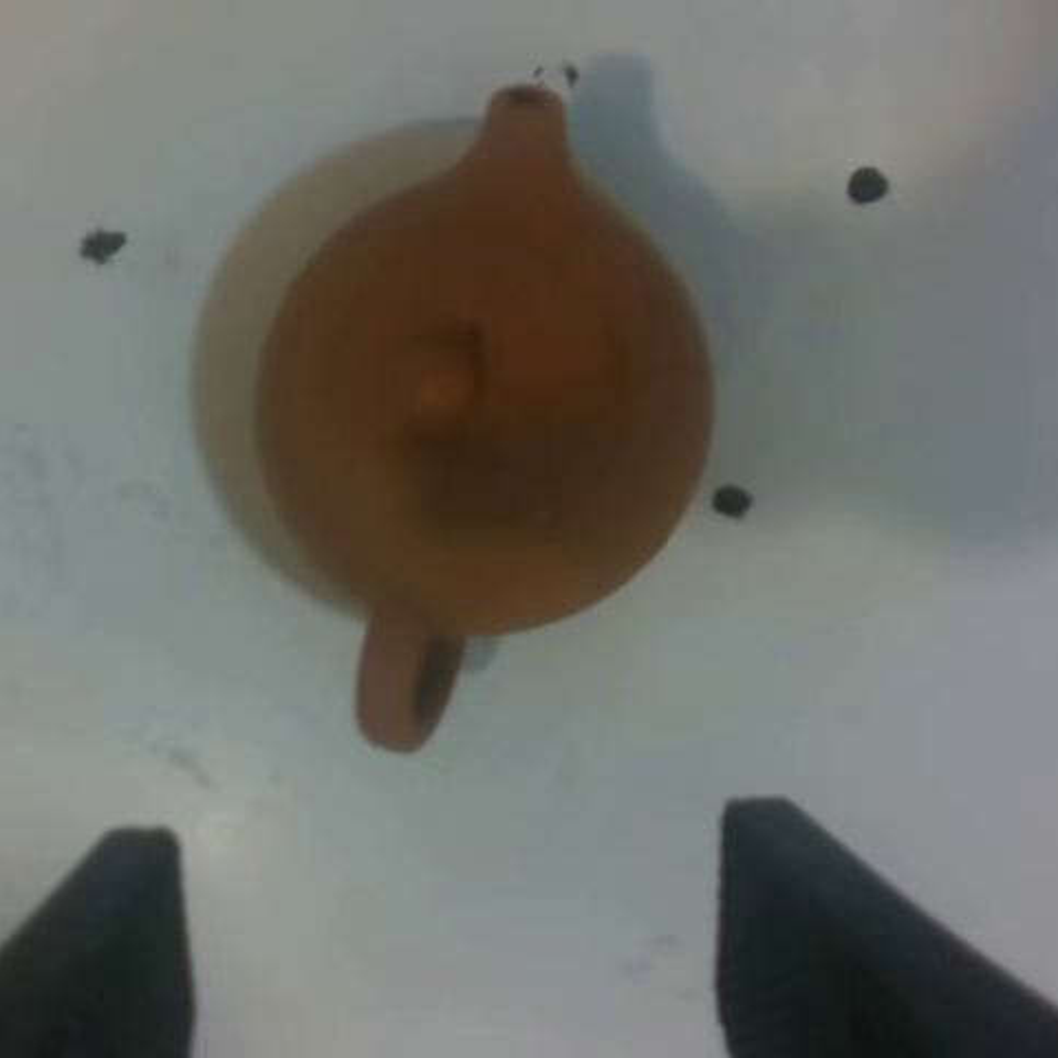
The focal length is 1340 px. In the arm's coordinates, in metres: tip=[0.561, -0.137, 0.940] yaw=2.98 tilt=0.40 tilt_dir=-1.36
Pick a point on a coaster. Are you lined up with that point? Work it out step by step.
Coaster: pixel (234, 375)
Going straight down, the gripper lands at: (496, 643)
Error right in the picture: about -0.059 m
Error up in the picture: about 0.060 m
Picture right, in the arm's axes = (cos(yaw), sin(yaw)) = (cos(2.98), sin(2.98)) = (-0.987, 0.161)
Picture up, in the arm's axes = (-sin(yaw), cos(yaw)) = (-0.161, -0.987)
Move = error right * picture right + error up * picture up = -0.059 * (-0.987, 0.161) + 0.060 * (-0.161, -0.987) = (0.049, -0.069) m
Target = tip + move = (0.561, -0.137) + (0.049, -0.069) = (0.610, -0.206) m
Distance to move = sqrt(0.049^2 + (-0.069)^2) = 0.085 m
Lined up (within 0.02 m)? 0.085 >= 0.02, so no
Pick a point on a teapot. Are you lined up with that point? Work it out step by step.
Teapot: pixel (486, 406)
Going straight down, the gripper lands at: (496, 643)
Error right in the picture: about 0.000 m
Error up in the picture: about 0.049 m
Picture right, in the arm's axes = (cos(yaw), sin(yaw)) = (cos(2.98), sin(2.98)) = (-0.987, 0.161)
Picture up, in the arm's axes = (-sin(yaw), cos(yaw)) = (-0.161, -0.987)
Move = error right * picture right + error up * picture up = 0.000 * (-0.987, 0.161) + 0.049 * (-0.161, -0.987) = (-0.008, -0.048) m
Target = tip + move = (0.561, -0.137) + (-0.008, -0.048) = (0.553, -0.185) m
Distance to move = sqrt((-0.008)^2 + (-0.048)^2) = 0.049 m
Lined up (within 0.02 m)? 0.049 >= 0.02, so no
